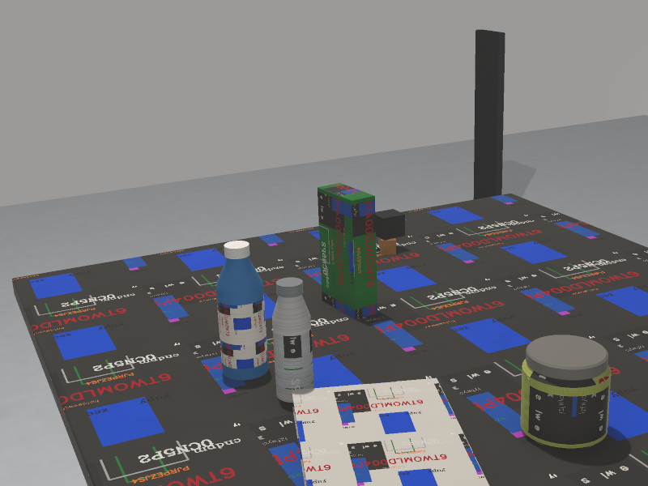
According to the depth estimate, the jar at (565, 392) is thirty-seven inches from the camera.
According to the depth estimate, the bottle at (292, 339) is forty-two inches from the camera.
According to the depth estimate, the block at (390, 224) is sixty-one inches from the camera.
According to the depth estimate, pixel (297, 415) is forty inches from the camera.
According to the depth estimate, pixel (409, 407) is forty inches from the camera.
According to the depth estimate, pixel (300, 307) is forty-two inches from the camera.
